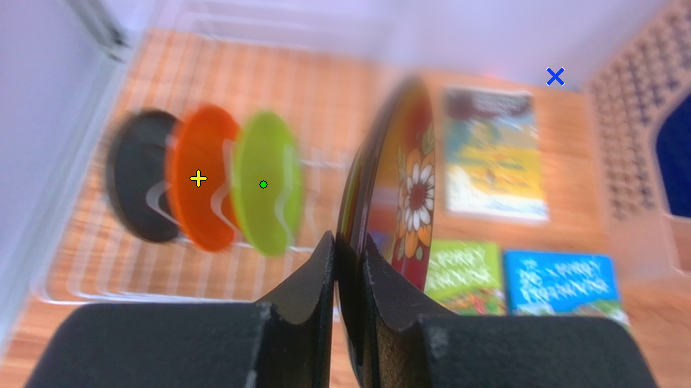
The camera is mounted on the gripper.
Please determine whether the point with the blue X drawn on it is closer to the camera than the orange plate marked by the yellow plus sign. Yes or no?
no
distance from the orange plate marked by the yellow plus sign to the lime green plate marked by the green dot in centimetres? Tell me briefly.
roughly 6.0 cm
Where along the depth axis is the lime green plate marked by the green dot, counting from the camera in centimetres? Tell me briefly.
33.9 cm or so.
